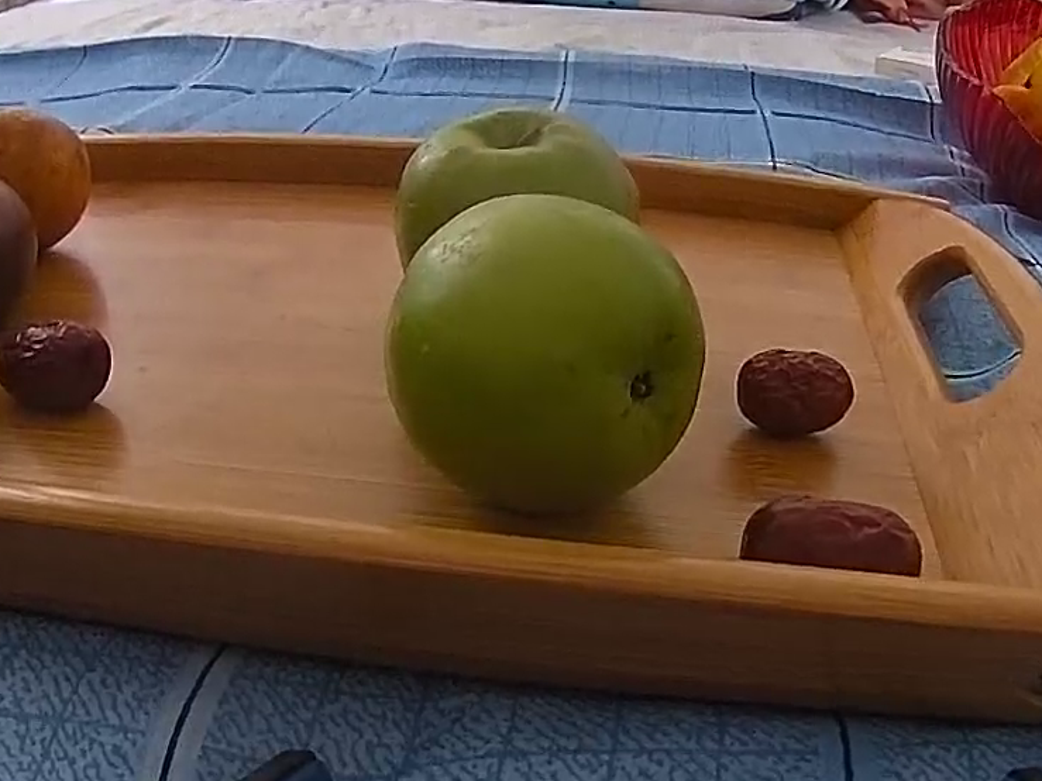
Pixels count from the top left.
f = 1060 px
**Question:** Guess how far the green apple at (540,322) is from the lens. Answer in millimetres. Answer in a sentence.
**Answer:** Its depth is about 171 mm.

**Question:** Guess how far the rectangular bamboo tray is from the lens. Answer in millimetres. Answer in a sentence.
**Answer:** Its depth is about 156 mm.

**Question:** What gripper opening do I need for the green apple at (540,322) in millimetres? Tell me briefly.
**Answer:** Somewhere near 58 mm.

